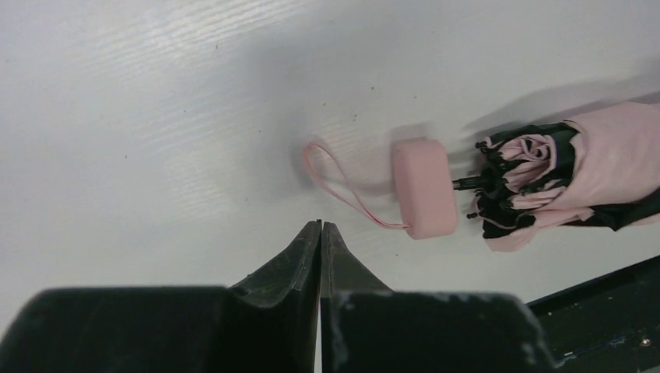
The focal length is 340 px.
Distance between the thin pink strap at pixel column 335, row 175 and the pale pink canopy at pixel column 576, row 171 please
0.125 m.
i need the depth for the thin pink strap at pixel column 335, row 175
0.203 m.
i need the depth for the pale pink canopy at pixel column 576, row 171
0.164 m.
